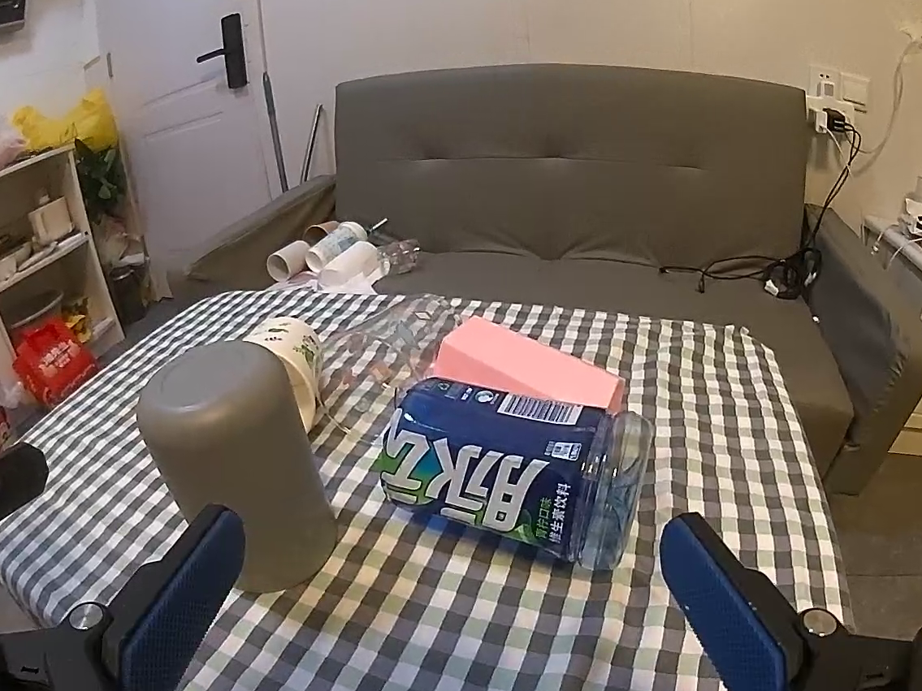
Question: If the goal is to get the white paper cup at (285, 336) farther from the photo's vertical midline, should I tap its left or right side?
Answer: right

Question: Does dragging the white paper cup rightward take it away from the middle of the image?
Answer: no

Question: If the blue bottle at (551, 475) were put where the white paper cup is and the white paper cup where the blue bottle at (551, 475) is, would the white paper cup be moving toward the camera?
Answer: yes

